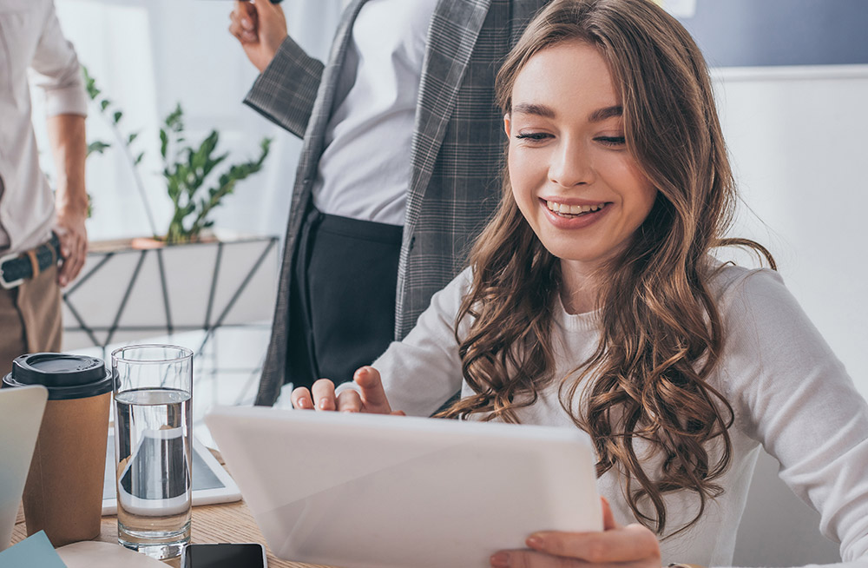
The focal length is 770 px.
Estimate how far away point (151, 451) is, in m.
0.71
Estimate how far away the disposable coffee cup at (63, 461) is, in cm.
71.3
